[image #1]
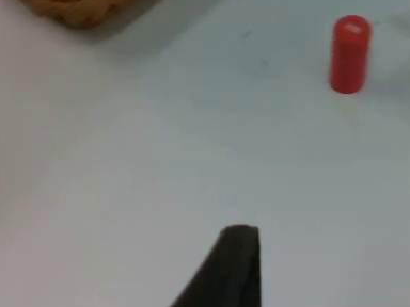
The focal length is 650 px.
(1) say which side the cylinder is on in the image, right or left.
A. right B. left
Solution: A
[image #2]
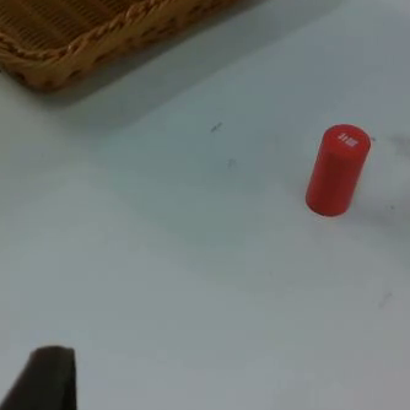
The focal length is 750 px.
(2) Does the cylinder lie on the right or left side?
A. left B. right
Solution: B
